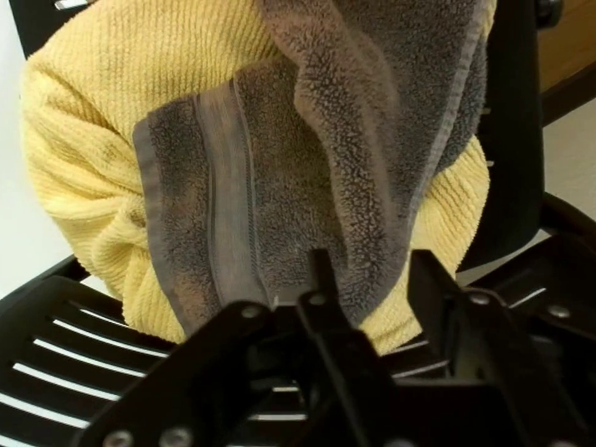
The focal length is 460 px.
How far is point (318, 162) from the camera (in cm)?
32.5
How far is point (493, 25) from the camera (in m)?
0.35
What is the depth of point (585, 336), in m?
0.11
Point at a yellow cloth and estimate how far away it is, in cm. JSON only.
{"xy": [143, 51], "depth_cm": 36.6}
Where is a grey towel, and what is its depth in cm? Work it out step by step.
Location: (292, 159)
Endpoints: (139, 166), (446, 166)
Apparent size = 446 − 139 = 307 px
Actual size ≈ 22.7 cm
Depth = focal length × actual size ÷ apparent size = 460 × 22.7 ÷ 307 = 34.0 cm
